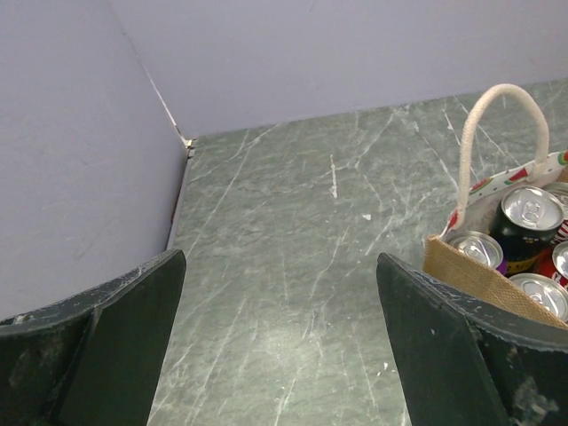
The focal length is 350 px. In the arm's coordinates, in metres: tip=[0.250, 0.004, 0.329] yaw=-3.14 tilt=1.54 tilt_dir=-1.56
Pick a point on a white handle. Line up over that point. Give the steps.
White handle: at (501, 89)
Going straight down, the gripper lands at: (334, 403)
Error right in the picture: about 0.176 m
Error up in the picture: about 0.196 m
Picture right, in the arm's axes = (cos(yaw), sin(yaw)) = (cos(-3.14), sin(-3.14)) = (-1.000, -0.002)
Picture up, in the arm's axes = (-sin(yaw), cos(yaw)) = (0.002, -1.000)
Move = error right * picture right + error up * picture up = 0.176 * (-1.000, -0.002) + 0.196 * (0.002, -1.000) = (-0.176, -0.196) m
Target = tip + move = (0.250, 0.004) + (-0.176, -0.196) = (0.074, -0.192) m
Length of the move = sqrt((-0.176)^2 + (-0.196)^2) = 0.263 m
Lined up before moving (within 0.02 m)? 0.263 >= 0.02, so no
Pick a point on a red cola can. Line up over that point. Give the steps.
Red cola can: at (553, 264)
Going straight down, the gripper lands at: (334, 403)
Error right in the picture: about 0.226 m
Error up in the picture: about 0.095 m
Picture right, in the arm's axes = (cos(yaw), sin(yaw)) = (cos(-3.14), sin(-3.14)) = (-1.000, -0.002)
Picture up, in the arm's axes = (-sin(yaw), cos(yaw)) = (0.002, -1.000)
Move = error right * picture right + error up * picture up = 0.226 * (-1.000, -0.002) + 0.095 * (0.002, -1.000) = (-0.226, -0.095) m
Target = tip + move = (0.250, 0.004) + (-0.226, -0.095) = (0.024, -0.091) m
Length of the move = sqrt((-0.226)^2 + (-0.095)^2) = 0.245 m
Lined up before moving (within 0.02 m)? 0.245 >= 0.02, so no
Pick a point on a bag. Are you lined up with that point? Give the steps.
Bag: at (448, 265)
Going straight down, the gripper lands at: (334, 403)
Error right in the picture: about 0.128 m
Error up in the picture: about 0.097 m
Picture right, in the arm's axes = (cos(yaw), sin(yaw)) = (cos(-3.14), sin(-3.14)) = (-1.000, -0.002)
Picture up, in the arm's axes = (-sin(yaw), cos(yaw)) = (0.002, -1.000)
Move = error right * picture right + error up * picture up = 0.128 * (-1.000, -0.002) + 0.097 * (0.002, -1.000) = (-0.128, -0.097) m
Target = tip + move = (0.250, 0.004) + (-0.128, -0.097) = (0.122, -0.093) m
Length of the move = sqrt((-0.128)^2 + (-0.097)^2) = 0.161 m
Lined up (within 0.02 m)? 0.161 >= 0.02, so no
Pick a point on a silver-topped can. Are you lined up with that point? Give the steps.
Silver-topped can: at (477, 246)
Going straight down, the gripper lands at: (334, 403)
Error right in the picture: about 0.165 m
Error up in the picture: about 0.121 m
Picture right, in the arm's axes = (cos(yaw), sin(yaw)) = (cos(-3.14), sin(-3.14)) = (-1.000, -0.002)
Picture up, in the arm's axes = (-sin(yaw), cos(yaw)) = (0.002, -1.000)
Move = error right * picture right + error up * picture up = 0.165 * (-1.000, -0.002) + 0.121 * (0.002, -1.000) = (-0.165, -0.121) m
Target = tip + move = (0.250, 0.004) + (-0.165, -0.121) = (0.085, -0.117) m
Length of the move = sqrt((-0.165)^2 + (-0.121)^2) = 0.205 m
Lined up (within 0.02 m)? 0.205 >= 0.02, so no
